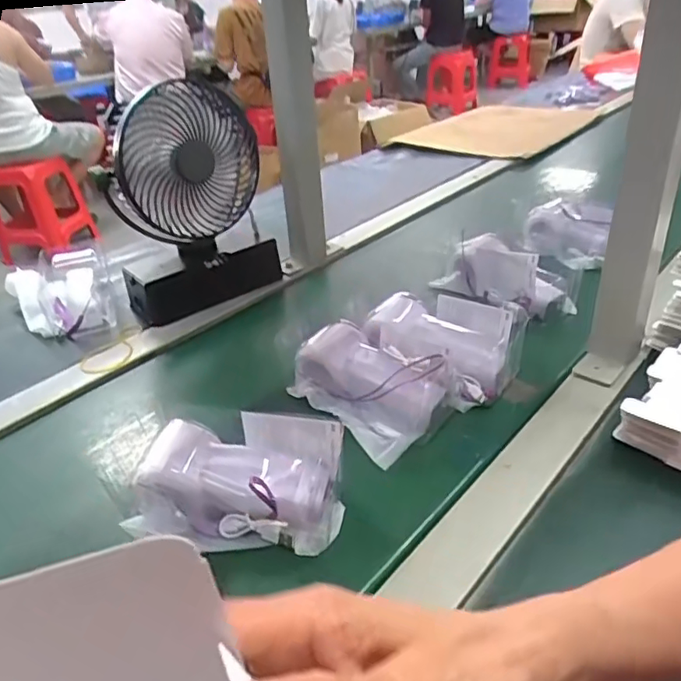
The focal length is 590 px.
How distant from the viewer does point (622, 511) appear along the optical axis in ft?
1.541

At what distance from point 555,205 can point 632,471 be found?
1.476ft

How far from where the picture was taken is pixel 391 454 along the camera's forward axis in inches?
20.45

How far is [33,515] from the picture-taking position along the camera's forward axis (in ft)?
2.081

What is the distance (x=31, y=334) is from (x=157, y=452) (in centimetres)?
40.6

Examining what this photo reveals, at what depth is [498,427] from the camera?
54.9 cm

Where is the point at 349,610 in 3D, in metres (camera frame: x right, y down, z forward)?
(0.003, 0.089, 0.193)

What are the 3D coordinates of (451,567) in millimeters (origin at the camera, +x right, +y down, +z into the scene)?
(80, 164, 424)

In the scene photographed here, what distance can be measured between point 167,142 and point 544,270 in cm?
48.3

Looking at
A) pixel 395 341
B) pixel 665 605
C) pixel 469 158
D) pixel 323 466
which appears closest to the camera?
pixel 665 605

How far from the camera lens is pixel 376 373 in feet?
1.860

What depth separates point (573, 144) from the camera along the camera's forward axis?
1440 millimetres

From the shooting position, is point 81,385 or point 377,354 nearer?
point 377,354

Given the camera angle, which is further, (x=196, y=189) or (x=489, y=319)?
(x=196, y=189)

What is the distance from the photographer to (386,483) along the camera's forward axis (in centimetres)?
50.2

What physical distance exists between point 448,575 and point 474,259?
424 millimetres

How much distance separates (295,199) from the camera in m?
0.810

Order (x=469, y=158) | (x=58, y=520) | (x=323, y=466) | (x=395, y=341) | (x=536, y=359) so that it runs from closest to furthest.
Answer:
(x=323, y=466), (x=395, y=341), (x=58, y=520), (x=536, y=359), (x=469, y=158)

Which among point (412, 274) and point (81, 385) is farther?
point (412, 274)

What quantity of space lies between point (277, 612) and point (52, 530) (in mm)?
553

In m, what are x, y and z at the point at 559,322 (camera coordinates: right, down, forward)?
(0.260, -0.022, 0.702)

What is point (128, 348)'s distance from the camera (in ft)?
2.292
